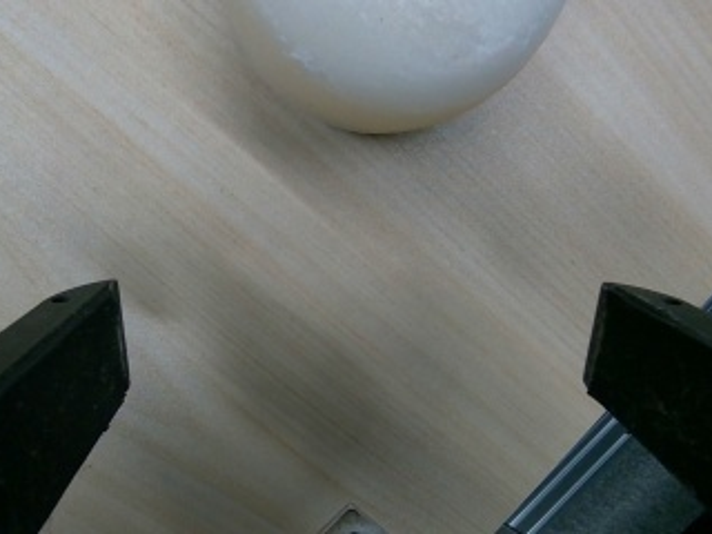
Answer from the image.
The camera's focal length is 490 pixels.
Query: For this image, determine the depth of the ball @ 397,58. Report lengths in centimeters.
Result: Maybe 8.2 centimetres.
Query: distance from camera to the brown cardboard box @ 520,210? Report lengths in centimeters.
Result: I don't see the brown cardboard box anywhere in the frame.
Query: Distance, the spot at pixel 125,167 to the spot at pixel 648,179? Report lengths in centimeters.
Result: Roughly 13.7 centimetres in a straight line.
